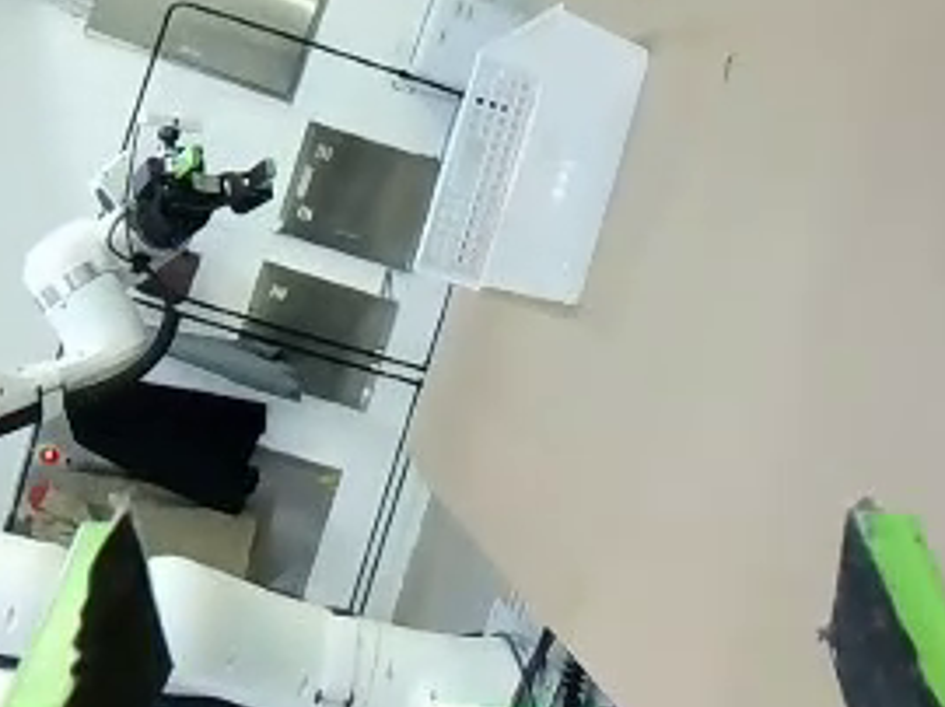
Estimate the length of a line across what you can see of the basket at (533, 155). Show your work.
Physical size ≈ 19.4 cm
Opposite edges: (493, 287), (575, 16)
Apparent size = √((575 − 493)² + (287 − 16)²) = 283 px
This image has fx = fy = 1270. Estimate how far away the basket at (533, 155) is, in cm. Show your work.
Depth = focal length × physical size / apparent size = 1270 × 19.4 / 283 = 87.1 cm
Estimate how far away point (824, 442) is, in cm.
51.1
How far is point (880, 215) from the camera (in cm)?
52.7
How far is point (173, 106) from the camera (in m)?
4.204
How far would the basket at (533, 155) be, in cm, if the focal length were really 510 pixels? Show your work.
Depth = focal length × physical size / apparent size = 510 × 19.4 / 283 = 35.0 cm
